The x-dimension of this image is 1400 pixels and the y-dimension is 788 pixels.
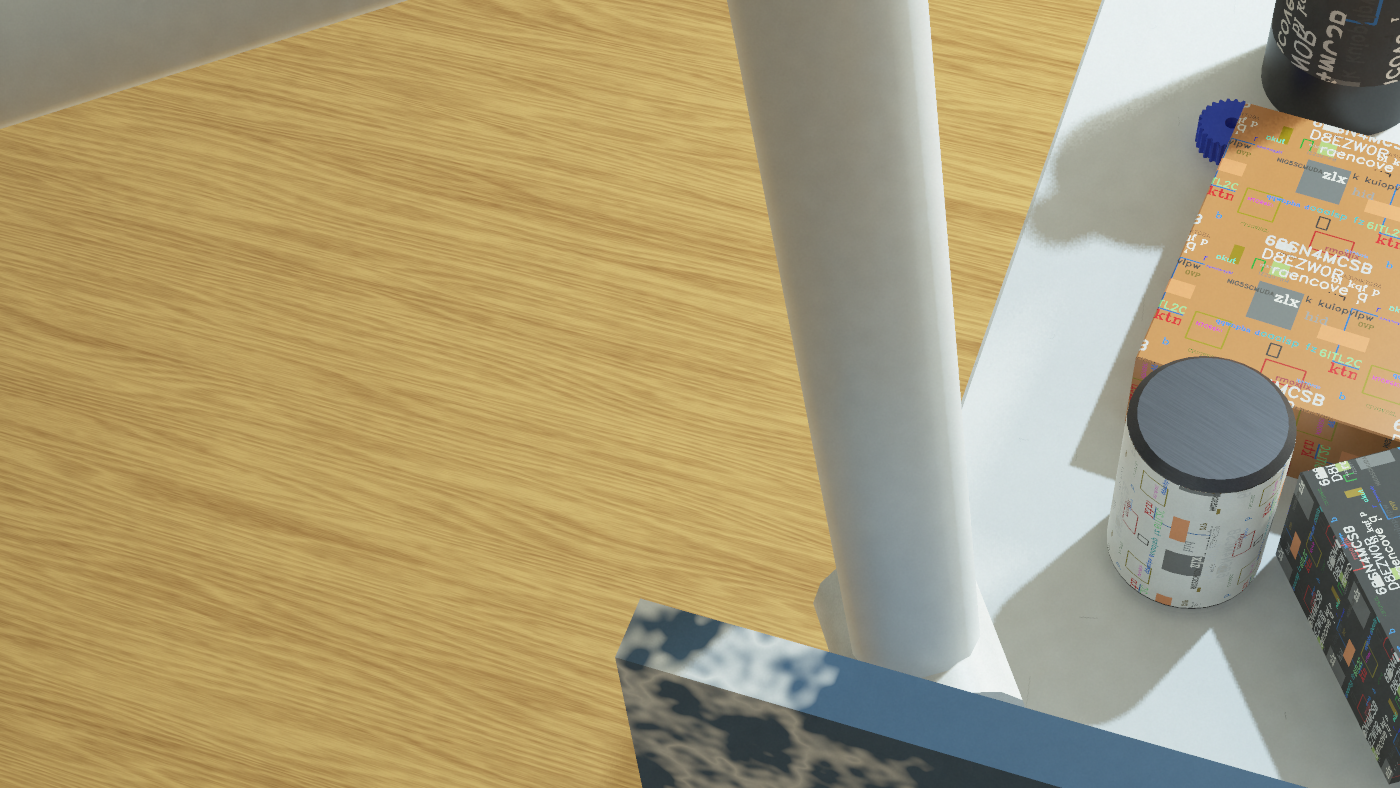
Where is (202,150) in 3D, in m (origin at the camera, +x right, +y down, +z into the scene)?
(-0.503, -0.246, 2.109)

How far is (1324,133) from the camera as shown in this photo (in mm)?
1089

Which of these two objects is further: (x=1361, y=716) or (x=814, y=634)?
(x=814, y=634)

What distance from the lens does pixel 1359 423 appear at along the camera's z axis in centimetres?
98.3

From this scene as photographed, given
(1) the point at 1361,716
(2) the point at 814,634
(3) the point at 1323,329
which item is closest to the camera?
(1) the point at 1361,716

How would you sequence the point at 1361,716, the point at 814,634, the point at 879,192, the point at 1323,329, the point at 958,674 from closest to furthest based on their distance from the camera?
the point at 879,192
the point at 958,674
the point at 1361,716
the point at 1323,329
the point at 814,634

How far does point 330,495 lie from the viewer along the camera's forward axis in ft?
6.081

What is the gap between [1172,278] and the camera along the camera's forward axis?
104.0 centimetres

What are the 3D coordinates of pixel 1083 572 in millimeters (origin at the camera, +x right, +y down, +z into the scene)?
(186, 87, 1011)

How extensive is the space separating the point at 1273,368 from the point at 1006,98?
1.109m

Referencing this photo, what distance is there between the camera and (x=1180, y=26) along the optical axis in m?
1.219

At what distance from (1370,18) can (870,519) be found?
1.915 feet

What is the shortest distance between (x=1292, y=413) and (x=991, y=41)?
4.105ft

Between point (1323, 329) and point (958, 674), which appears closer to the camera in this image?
point (958, 674)

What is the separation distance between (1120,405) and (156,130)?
1342 millimetres

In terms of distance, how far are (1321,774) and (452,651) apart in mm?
948

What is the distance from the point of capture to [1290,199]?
1.065 meters

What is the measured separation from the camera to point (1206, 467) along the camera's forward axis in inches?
35.87

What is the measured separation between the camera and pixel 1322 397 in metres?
0.993

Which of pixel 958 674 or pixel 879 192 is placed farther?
pixel 958 674

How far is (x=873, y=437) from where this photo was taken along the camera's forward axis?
605 millimetres

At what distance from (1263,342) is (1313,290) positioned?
42 mm

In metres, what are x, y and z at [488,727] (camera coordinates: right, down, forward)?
(-0.173, 0.273, 1.709)
